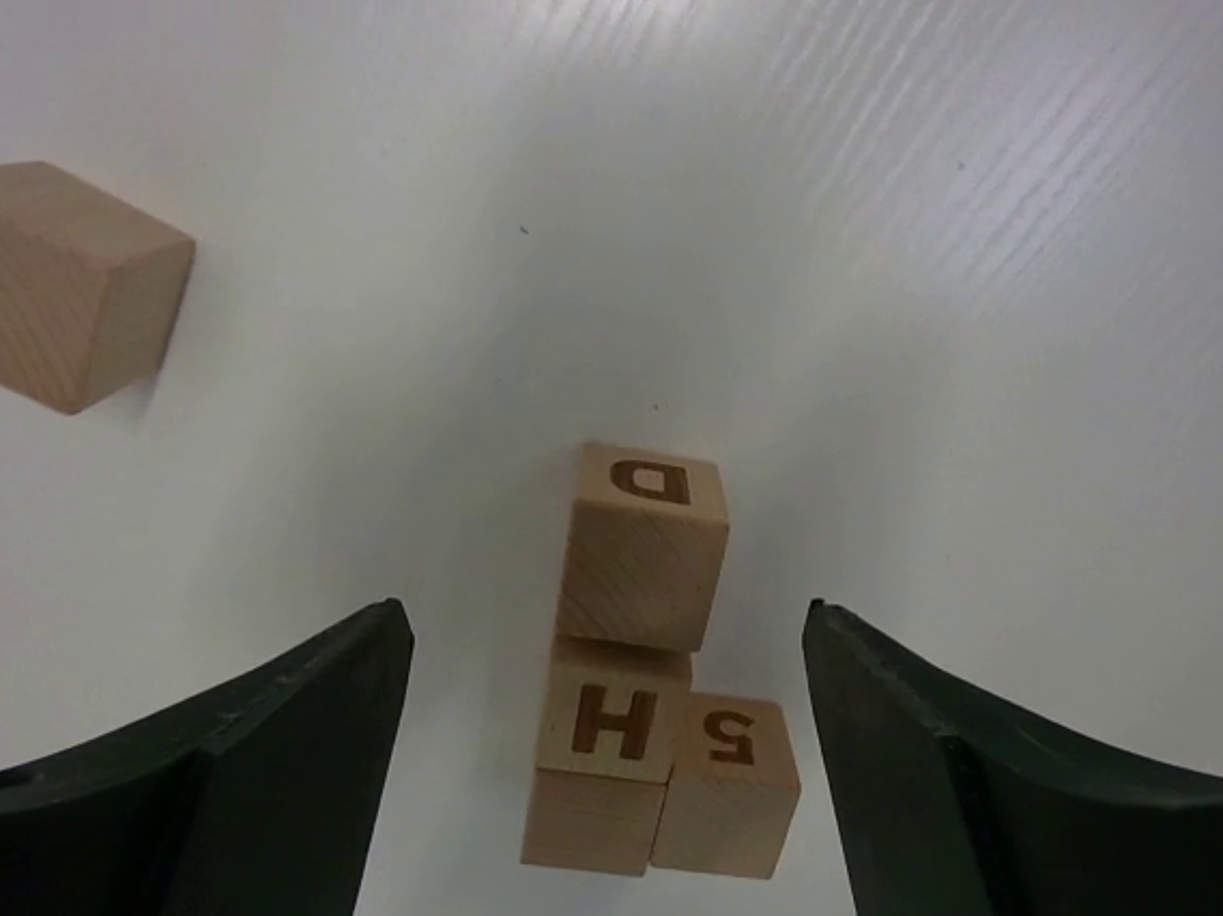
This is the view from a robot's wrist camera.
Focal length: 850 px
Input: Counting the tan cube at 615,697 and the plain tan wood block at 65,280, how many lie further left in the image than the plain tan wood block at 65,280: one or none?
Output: None
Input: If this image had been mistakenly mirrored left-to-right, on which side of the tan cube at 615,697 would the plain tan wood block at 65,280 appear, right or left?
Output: Right
